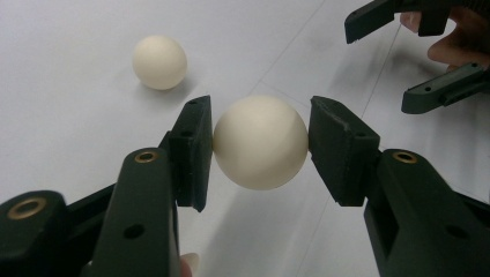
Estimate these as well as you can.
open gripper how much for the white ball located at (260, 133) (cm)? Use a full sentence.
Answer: The real width of the white ball located at (260, 133) is roughly 4.0 centimeters.
